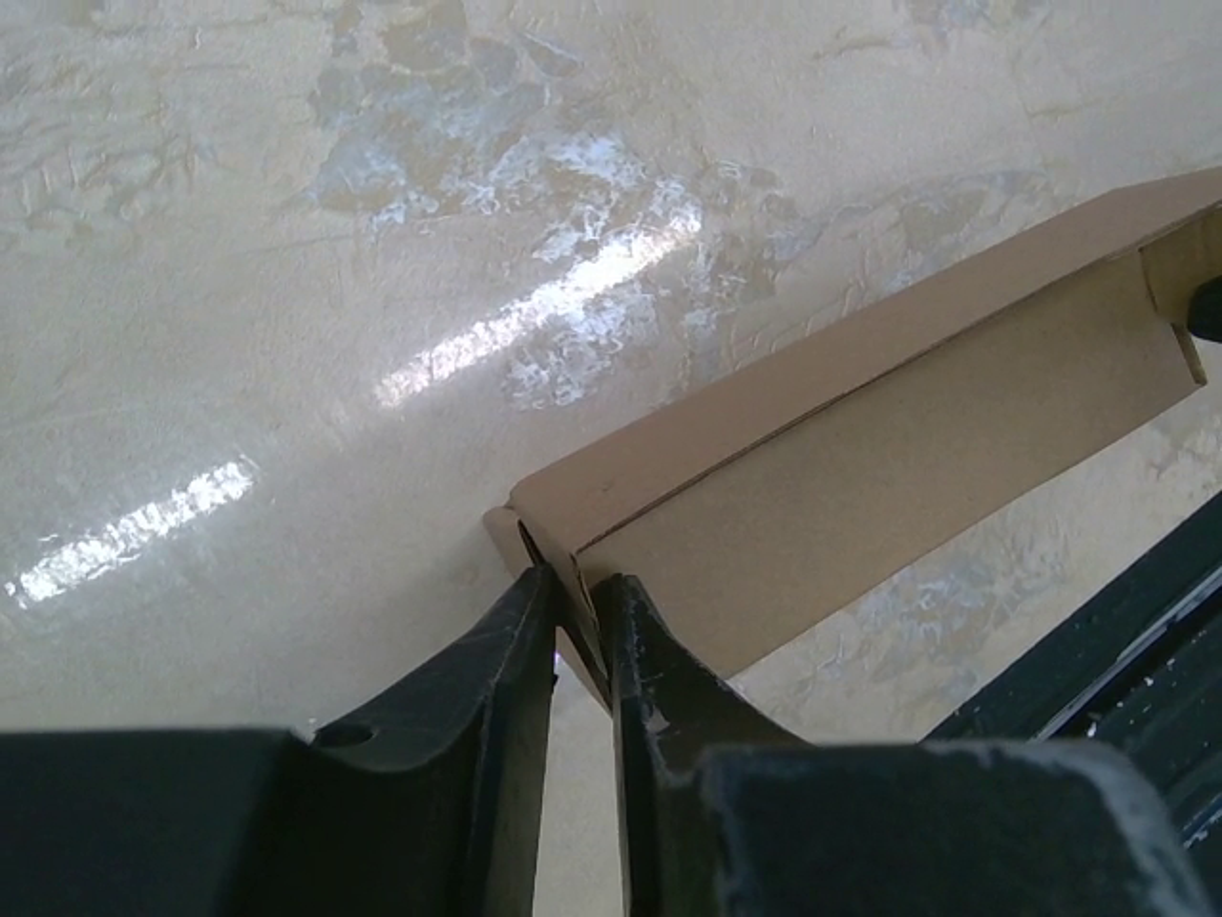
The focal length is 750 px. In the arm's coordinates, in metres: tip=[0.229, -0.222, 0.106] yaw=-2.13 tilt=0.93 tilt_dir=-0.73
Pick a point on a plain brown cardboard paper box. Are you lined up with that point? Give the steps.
Plain brown cardboard paper box: pixel (766, 497)
Spot straight below the gripper: (582, 587)
Error right in the image ≈ 0.042 m
Error up in the image ≈ 0.018 m
Image right, in the arm's axes = (cos(yaw), sin(yaw)) = (cos(-2.13), sin(-2.13)) = (-0.531, -0.848)
Image up, in the arm's axes = (-sin(yaw), cos(yaw)) = (0.848, -0.531)
Move = error right · image right + error up · image up = 0.042 · (-0.531, -0.848) + 0.018 · (0.848, -0.531) = (-0.007, -0.045) m
Target = tip + move = (0.229, -0.222) + (-0.007, -0.045) = (0.222, -0.267) m
Length of the move = √((-0.007)² + (-0.045)²) = 0.046 m
Lined up (within 0.02 m)? 0.046 ≥ 0.02, so no
